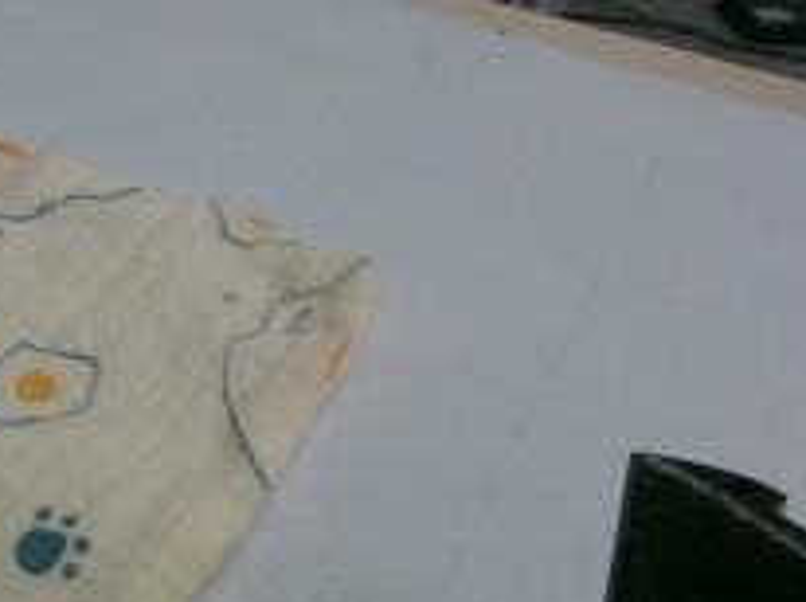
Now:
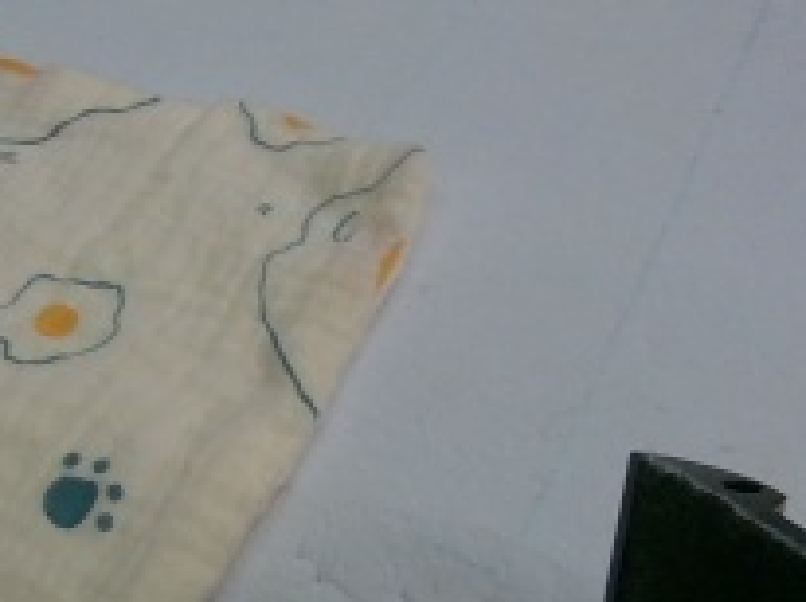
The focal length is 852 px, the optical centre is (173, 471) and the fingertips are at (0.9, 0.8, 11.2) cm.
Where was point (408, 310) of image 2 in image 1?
[351, 401]
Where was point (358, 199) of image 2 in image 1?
[313, 298]
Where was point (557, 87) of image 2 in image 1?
[487, 211]
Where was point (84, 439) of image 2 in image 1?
[55, 496]
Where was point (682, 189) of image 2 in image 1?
[587, 305]
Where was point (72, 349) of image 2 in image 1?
[49, 414]
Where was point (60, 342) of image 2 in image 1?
[38, 406]
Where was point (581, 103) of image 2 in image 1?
[506, 226]
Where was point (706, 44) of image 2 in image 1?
[612, 180]
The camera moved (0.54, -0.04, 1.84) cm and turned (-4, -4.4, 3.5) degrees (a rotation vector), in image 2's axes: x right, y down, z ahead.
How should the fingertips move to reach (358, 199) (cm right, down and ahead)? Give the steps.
Match in image 1: (313, 298)
Lens distortion: small
Corrected for the turn = (313, 298) rotated by (4, 4.4, -3.5) degrees = (371, 221)
Shift in y = 221 - 199 = 22 px
Pixels from centre = 221 - 471 = -250 px
Depth = (focal length × move down - pixels from centre × move ahead) / shift = (852 × (-0.04) - (-250) × 1.84) / 22 = (-34.08 - (-460)) / 22 = 425.92 / 22 = 19.4 cm
Right of the camera = (x - centre x) × depth / focal length = (358 - 173) × 19.4 / 852 = 4.2 cm
Down from the camera = (y - centre y) × depth / focal length = (199 - 471) × 19.4 / 852 = -6.2 cm
Offset = (right, down, depth) - fingertips = (4.2, -6.2, 19.4) - (0.9, 0.8, 11.2) = (3.3, -7.0, 8.2) cm
Is that point where the fingertips would close? no
